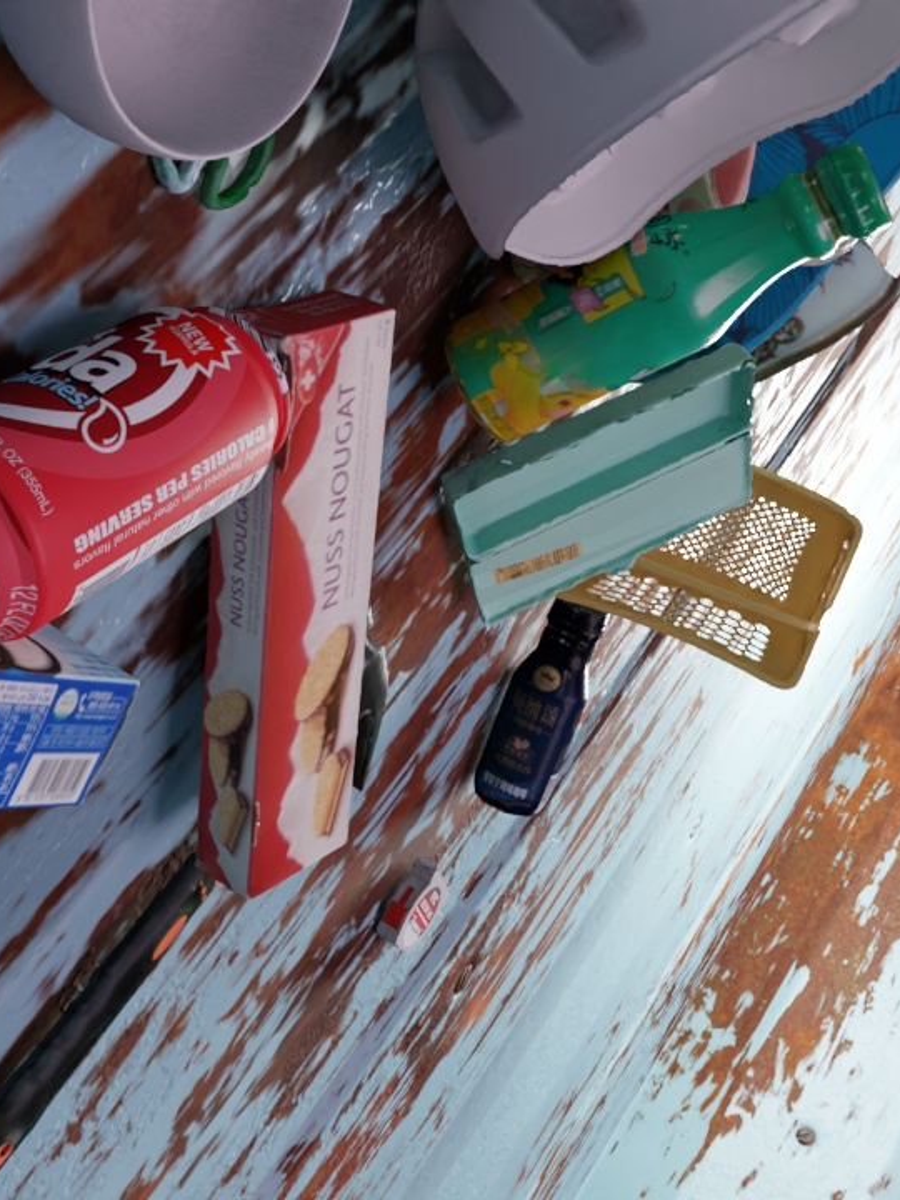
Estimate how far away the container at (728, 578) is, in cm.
101.1
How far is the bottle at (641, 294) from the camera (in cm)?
73.5
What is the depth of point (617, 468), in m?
0.876
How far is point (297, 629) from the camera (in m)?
0.658
